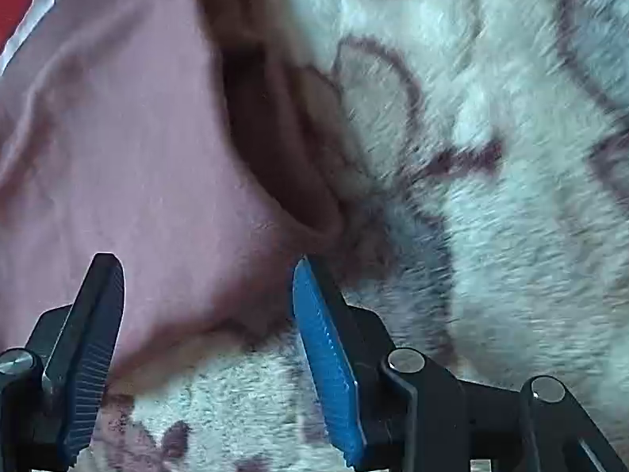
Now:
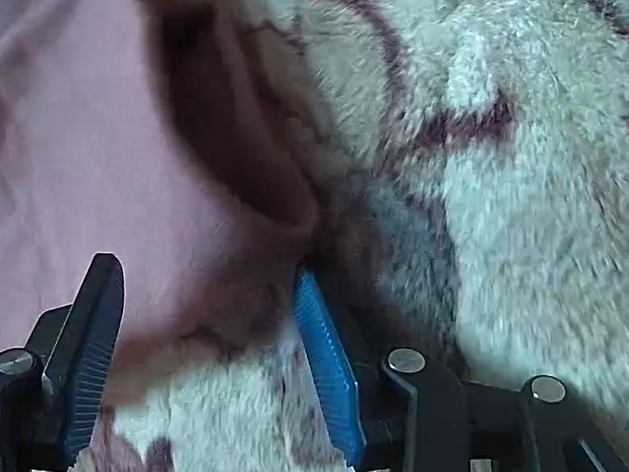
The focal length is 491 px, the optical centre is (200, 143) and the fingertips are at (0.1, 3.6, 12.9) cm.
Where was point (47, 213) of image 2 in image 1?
[85, 217]
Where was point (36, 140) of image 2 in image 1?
[80, 150]
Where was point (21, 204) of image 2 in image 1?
[58, 207]
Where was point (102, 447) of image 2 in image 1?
[116, 435]
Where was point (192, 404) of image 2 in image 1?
[213, 390]
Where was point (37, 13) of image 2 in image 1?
[92, 32]
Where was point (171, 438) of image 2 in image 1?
[189, 423]
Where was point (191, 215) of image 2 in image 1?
[239, 219]
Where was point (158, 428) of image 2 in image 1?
[177, 414]
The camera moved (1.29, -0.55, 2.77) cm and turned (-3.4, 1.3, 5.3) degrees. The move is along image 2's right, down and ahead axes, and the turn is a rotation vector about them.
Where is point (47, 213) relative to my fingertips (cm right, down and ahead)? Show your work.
Same point in image 1: (85, 217)
Lens distortion: too large to triangulate
Estimated depth: about 25.9 cm
Right of the camera: about -8.4 cm
Down from the camera: about 3.9 cm
From the fingertips = (right, down, depth) - fingertips = (-8.4, 3.9, 25.9) - (0.1, 3.6, 12.9) = (-8.5, 0.3, 13.0) cm
Between the fingers? no
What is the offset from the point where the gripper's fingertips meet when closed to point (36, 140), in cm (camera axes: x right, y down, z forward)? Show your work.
Same point in image 1: (80, 150)
Lens distortion: too large to triangulate
Estimated depth: about 26.8 cm
Right of the camera: about -9.4 cm
Down from the camera: about -0.1 cm
From the fingertips = (right, down, depth) - fingertips = (-9.4, -0.1, 26.8) - (0.1, 3.6, 12.9) = (-9.5, -3.7, 13.9) cm
Between the fingers? no
